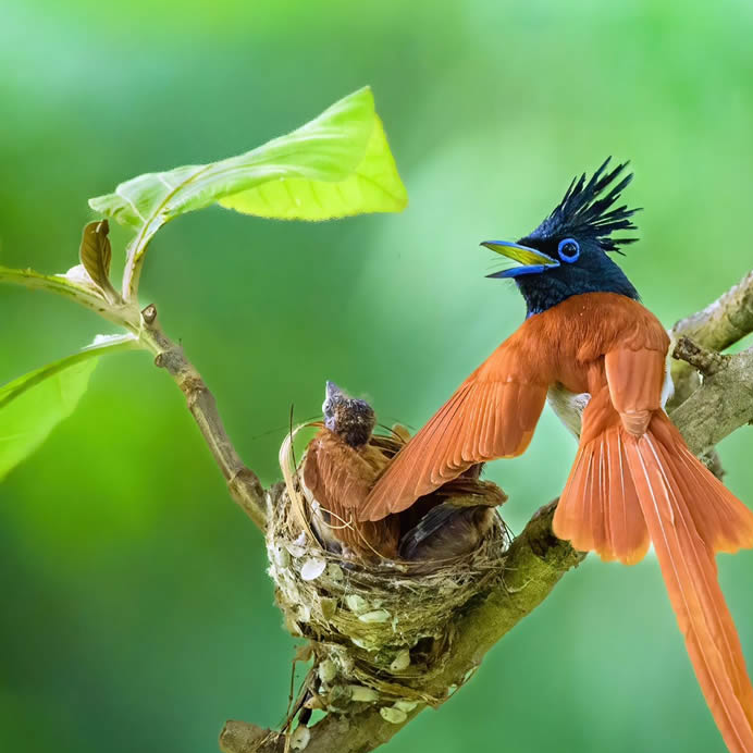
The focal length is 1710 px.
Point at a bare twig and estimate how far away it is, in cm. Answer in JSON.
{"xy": [206, 417], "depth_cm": 62.7}
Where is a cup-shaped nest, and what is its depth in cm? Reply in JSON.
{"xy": [379, 591], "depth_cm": 59.7}
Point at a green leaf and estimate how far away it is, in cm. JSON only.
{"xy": [275, 175], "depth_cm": 52.5}
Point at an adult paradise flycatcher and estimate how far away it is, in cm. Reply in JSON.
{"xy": [618, 466], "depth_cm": 53.1}
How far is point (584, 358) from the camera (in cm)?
58.1
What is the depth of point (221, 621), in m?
0.829
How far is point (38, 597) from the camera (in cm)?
81.6
